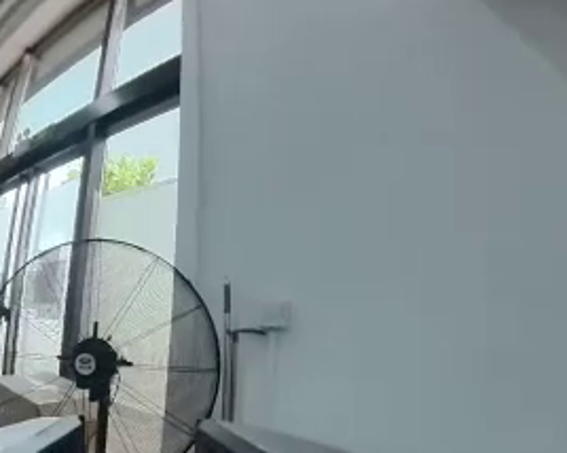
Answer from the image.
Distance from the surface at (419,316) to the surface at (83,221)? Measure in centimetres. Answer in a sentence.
I'd say 184 centimeters.
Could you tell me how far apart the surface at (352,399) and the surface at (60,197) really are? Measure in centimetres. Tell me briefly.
roughly 230 centimeters
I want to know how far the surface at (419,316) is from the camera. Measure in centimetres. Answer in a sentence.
That's 89 centimeters.
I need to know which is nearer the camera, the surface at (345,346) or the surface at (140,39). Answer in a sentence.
The surface at (345,346) is nearer.
